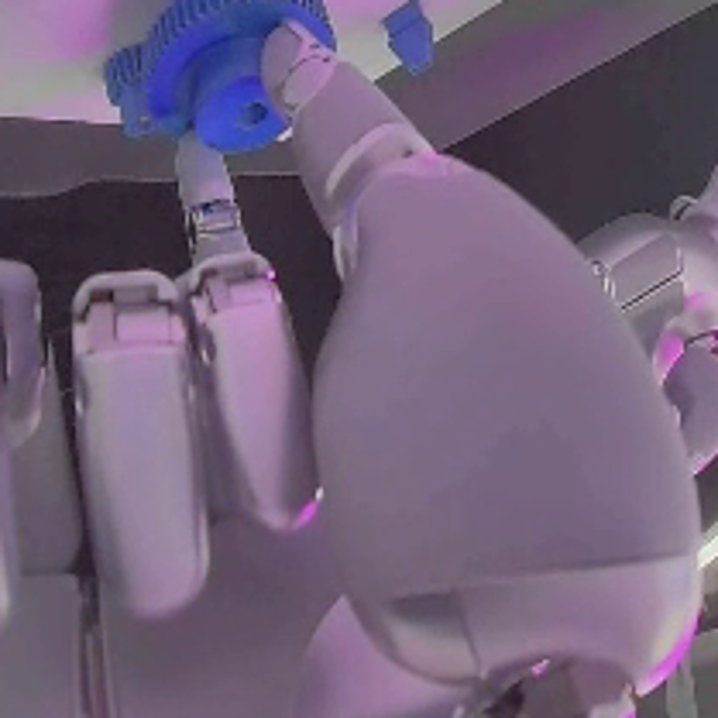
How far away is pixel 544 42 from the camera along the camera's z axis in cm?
33.8

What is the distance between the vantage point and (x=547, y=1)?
0.249m

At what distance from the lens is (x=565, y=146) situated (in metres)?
0.644

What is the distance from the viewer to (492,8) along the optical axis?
9.04 inches

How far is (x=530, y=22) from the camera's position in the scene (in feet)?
0.906

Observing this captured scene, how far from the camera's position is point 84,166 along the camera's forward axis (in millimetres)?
205

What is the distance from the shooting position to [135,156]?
0.223m

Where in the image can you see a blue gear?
(221, 53)
